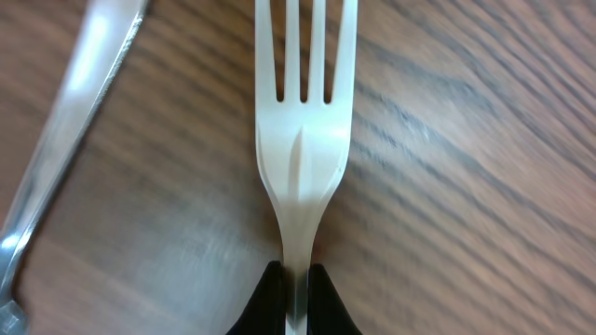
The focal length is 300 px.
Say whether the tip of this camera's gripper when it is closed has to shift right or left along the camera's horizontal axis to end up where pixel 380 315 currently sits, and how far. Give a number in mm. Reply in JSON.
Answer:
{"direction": "right", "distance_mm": 31}

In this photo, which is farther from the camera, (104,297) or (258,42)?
(104,297)

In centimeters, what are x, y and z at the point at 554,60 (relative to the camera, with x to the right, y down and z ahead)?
(7.4, -3.2, 8.7)

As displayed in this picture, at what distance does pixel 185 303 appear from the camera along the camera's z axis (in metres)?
0.109

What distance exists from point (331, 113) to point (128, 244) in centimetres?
8.2

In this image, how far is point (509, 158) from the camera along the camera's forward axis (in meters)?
0.095

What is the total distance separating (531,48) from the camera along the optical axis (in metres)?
0.086

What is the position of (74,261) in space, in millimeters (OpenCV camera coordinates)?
(-79, 33, 106)

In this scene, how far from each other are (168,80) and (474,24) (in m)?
0.090

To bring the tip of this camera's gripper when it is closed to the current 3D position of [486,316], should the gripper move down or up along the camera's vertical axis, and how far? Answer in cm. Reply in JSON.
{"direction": "down", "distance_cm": 2.1}

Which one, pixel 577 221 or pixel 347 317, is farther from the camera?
pixel 577 221

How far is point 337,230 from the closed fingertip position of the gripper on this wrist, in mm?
20

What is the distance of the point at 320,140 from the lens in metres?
0.090

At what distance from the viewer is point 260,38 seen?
0.281 feet

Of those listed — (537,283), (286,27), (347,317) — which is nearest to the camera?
(347,317)

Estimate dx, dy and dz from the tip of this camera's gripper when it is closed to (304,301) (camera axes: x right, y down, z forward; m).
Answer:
(0.003, 0.011, 0.005)

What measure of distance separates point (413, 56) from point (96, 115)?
0.097 meters

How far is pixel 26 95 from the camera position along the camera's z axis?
0.091 meters

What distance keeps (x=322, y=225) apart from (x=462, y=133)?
0.173 ft

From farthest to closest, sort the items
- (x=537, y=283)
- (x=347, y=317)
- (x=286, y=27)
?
(x=537, y=283), (x=286, y=27), (x=347, y=317)

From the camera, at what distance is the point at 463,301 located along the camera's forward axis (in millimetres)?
108

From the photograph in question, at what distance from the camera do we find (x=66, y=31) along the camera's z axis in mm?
87

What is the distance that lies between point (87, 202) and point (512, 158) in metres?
0.139

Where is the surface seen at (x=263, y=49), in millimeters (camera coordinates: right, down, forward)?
(-10, -34, 86)

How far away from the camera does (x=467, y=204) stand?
99 mm

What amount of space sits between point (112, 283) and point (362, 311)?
3.58 inches
